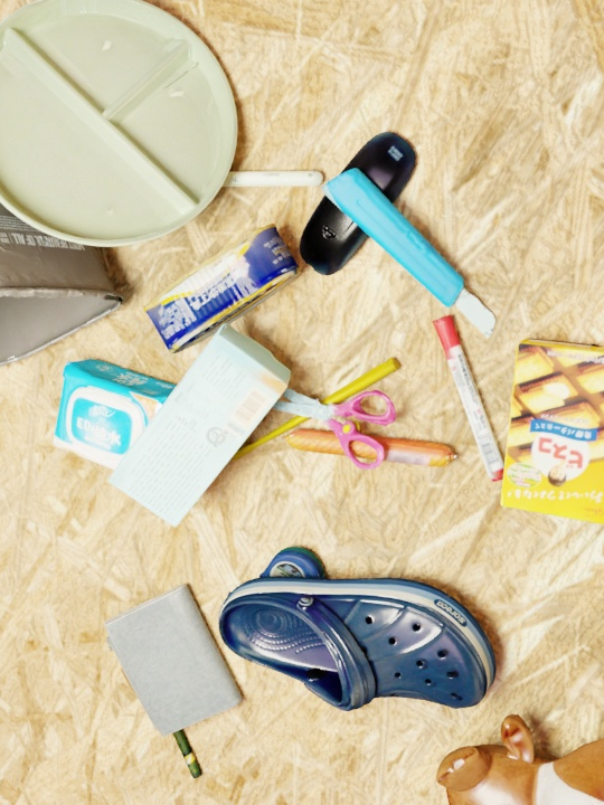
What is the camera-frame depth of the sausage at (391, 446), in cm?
90.5
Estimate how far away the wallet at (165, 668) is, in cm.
103.0
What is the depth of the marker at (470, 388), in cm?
86.1
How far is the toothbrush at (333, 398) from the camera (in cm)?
92.4
